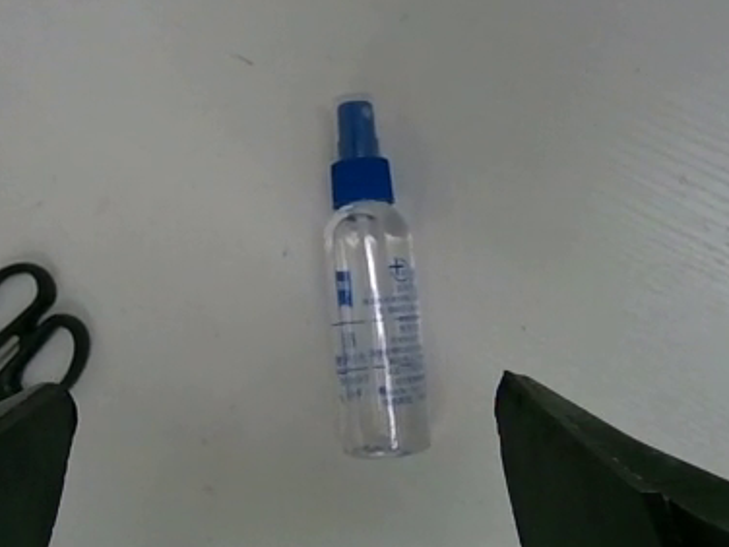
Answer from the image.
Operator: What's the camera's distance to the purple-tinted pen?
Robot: No purple-tinted pen visible.
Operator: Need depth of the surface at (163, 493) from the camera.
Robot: 31.6 cm.
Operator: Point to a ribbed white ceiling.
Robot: No ribbed white ceiling in this image.
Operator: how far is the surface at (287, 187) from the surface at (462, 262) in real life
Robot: 7.6 cm.
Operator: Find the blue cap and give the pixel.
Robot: (361, 183)
